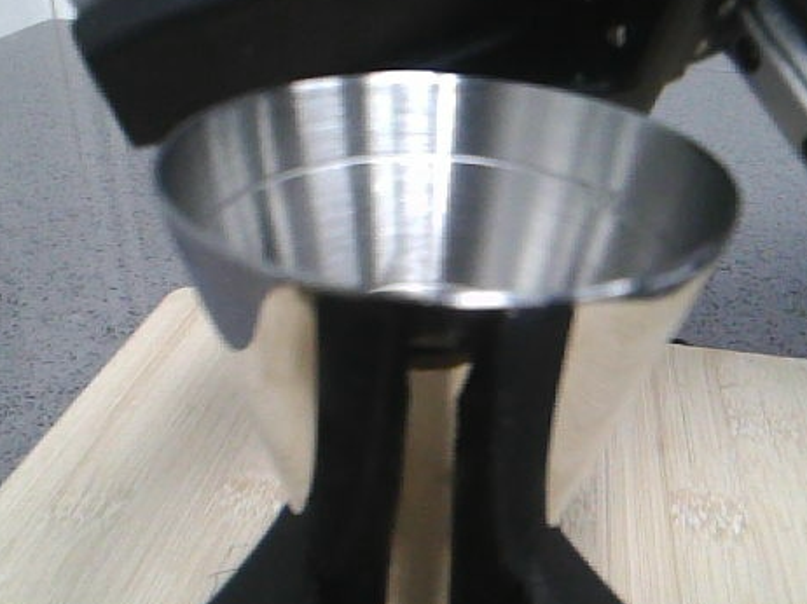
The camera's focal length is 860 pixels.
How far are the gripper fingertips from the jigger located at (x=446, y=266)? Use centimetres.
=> about 4.0 centimetres
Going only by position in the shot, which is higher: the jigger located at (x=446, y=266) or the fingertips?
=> the jigger located at (x=446, y=266)
